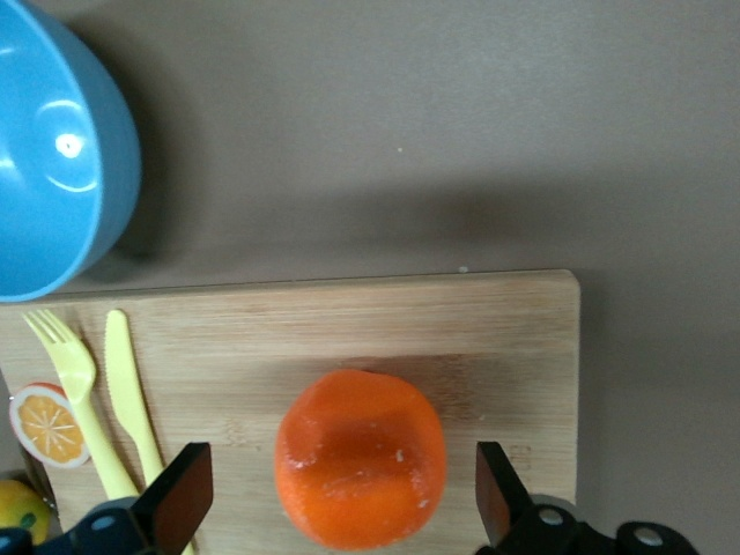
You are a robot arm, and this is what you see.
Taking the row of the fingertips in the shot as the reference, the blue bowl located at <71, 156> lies above it.
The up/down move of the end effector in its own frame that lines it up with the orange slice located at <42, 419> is 1.2 inches down.
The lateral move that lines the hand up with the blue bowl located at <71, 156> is 5.5 inches to the left.
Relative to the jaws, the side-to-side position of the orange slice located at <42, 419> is 7.5 inches to the left.
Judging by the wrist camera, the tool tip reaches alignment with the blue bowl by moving up.
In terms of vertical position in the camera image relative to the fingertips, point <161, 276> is further up.
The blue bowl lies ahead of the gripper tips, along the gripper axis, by 2.6 inches.
